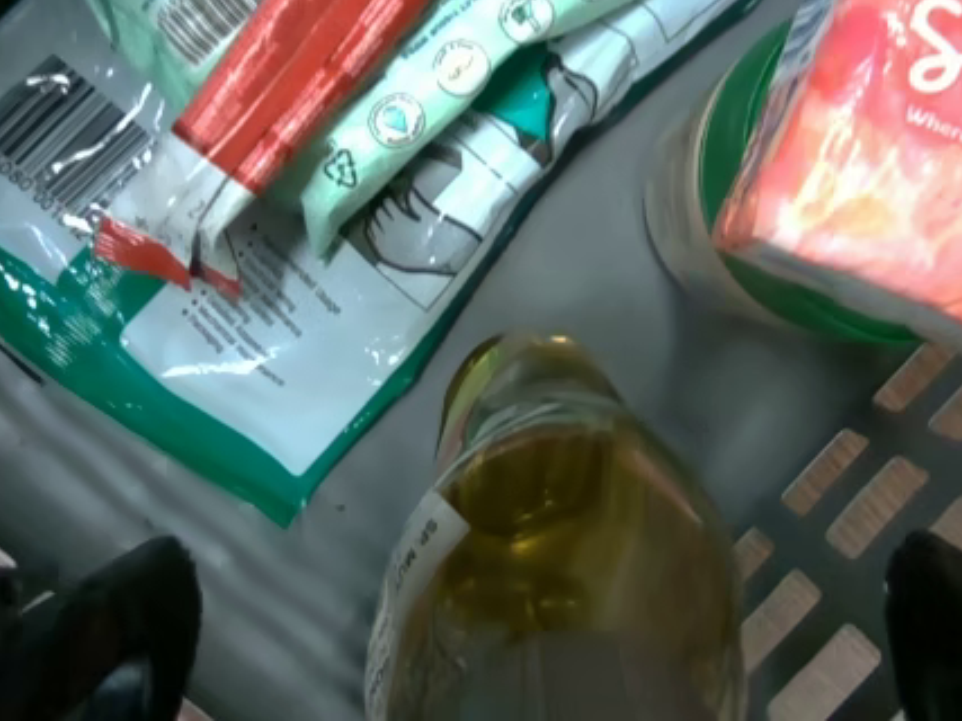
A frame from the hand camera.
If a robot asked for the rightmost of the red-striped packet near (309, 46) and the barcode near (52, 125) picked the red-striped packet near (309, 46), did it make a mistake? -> no
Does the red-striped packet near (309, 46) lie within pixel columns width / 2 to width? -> no
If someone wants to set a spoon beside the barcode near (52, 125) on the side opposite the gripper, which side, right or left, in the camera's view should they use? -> left
